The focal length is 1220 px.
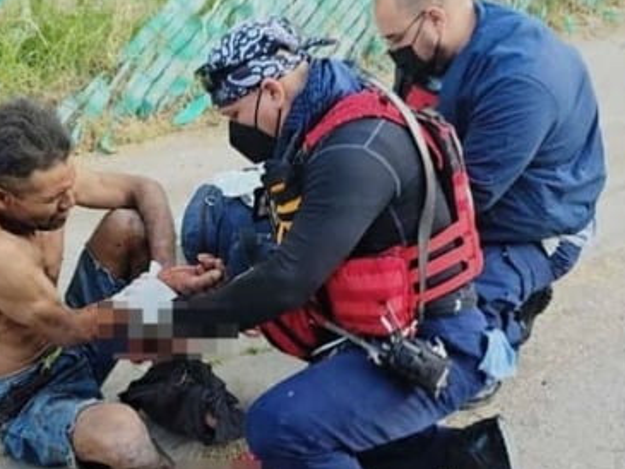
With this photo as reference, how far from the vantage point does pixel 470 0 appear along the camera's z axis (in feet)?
11.8

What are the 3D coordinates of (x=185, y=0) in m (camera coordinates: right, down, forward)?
(-0.51, -0.95, 4.91)

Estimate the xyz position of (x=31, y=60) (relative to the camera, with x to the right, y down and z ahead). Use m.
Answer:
(-1.11, -0.69, 4.76)

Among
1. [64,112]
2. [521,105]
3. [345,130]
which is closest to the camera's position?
[345,130]

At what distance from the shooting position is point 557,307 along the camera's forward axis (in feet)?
13.7

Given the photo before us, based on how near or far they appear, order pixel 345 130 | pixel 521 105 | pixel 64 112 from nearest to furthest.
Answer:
pixel 345 130 < pixel 521 105 < pixel 64 112

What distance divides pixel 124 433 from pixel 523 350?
151 centimetres

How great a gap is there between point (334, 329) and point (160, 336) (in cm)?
43

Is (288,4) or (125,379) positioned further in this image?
(288,4)

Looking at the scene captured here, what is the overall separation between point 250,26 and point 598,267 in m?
2.06

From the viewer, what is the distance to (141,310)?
2.94 meters

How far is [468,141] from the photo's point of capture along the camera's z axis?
3.44 metres

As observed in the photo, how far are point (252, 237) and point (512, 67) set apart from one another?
0.86 metres

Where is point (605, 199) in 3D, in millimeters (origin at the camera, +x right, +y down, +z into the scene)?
(1142, -137, 4838)

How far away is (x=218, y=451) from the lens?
331 centimetres

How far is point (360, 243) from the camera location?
2817 mm

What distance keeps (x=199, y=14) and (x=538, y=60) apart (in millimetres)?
1979

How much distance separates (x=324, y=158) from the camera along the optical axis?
2666 mm

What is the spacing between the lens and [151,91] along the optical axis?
502 centimetres

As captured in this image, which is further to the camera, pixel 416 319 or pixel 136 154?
pixel 136 154

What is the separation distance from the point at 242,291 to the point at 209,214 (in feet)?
3.15

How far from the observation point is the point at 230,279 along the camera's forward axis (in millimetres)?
3028
